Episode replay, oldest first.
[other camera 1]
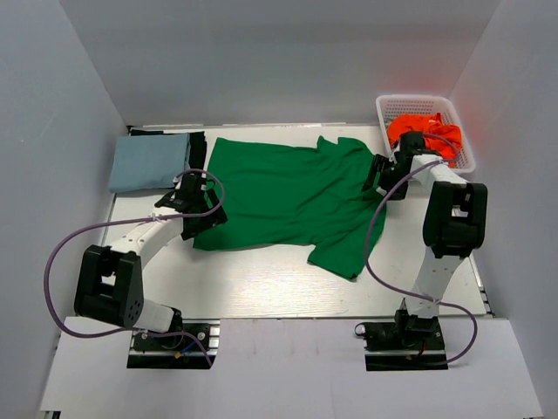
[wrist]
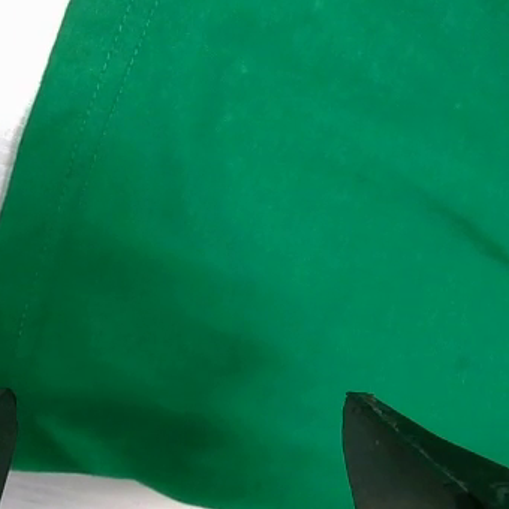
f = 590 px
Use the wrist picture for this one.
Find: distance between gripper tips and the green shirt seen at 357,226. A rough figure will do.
About 9 centimetres
